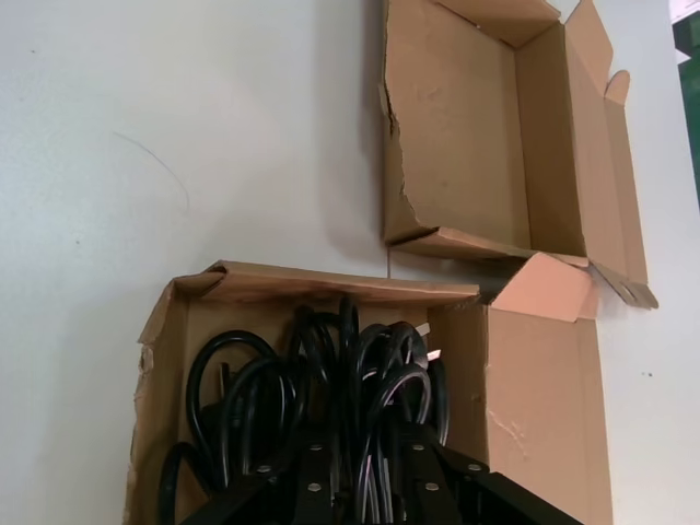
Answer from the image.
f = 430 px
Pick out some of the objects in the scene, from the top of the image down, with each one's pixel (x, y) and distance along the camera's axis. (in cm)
open brown cardboard box: [506, 131]; 40.6 cm
open brown cardboard box: [524, 378]; 31.0 cm

